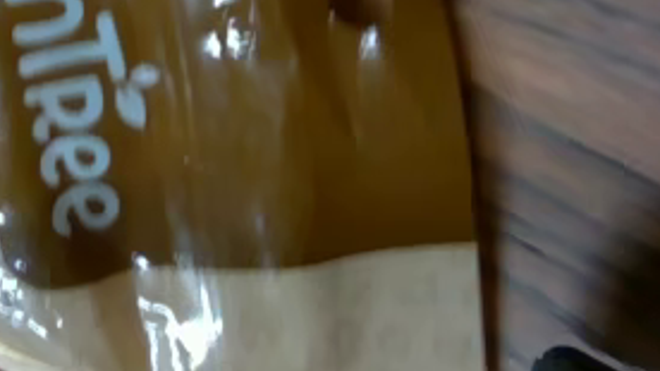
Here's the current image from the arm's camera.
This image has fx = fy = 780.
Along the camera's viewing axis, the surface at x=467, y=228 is 0.114 metres out.
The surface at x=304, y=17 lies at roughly 0.104 metres from the camera.
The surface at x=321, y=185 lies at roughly 0.111 metres from the camera.
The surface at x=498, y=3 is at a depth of 0.103 metres.
